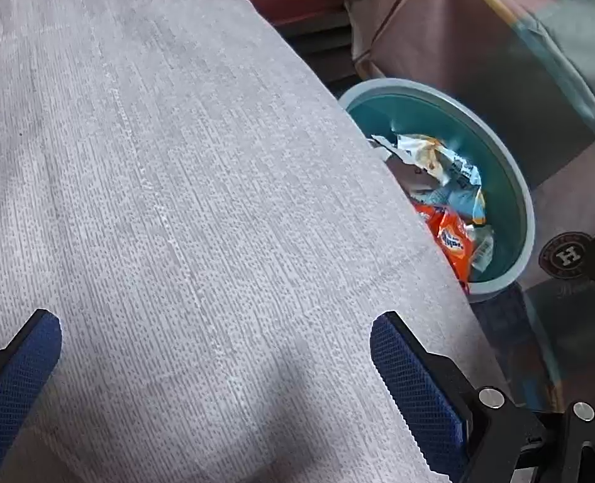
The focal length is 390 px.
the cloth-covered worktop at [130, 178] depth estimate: 176 millimetres.
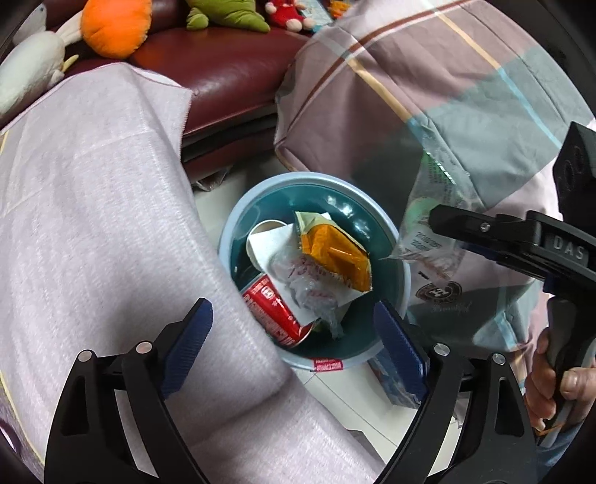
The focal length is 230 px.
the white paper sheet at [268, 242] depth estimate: 294 millimetres.
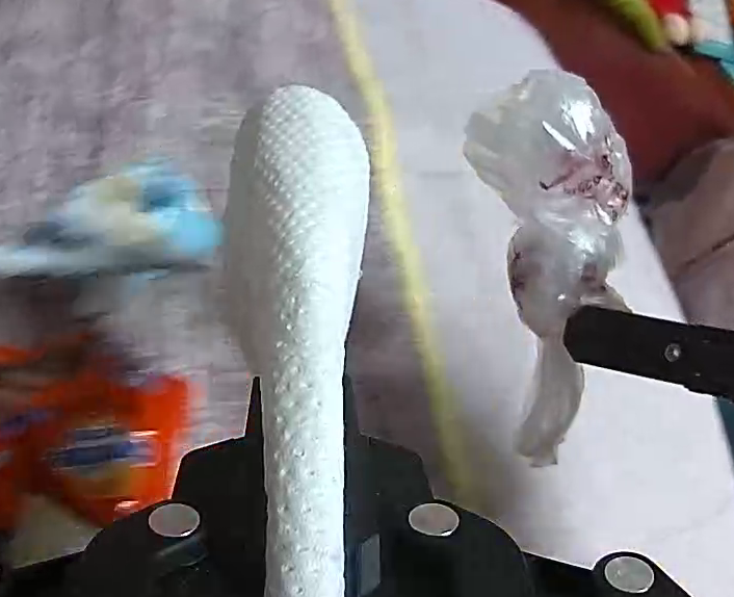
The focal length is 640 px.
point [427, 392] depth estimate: 312 millimetres.
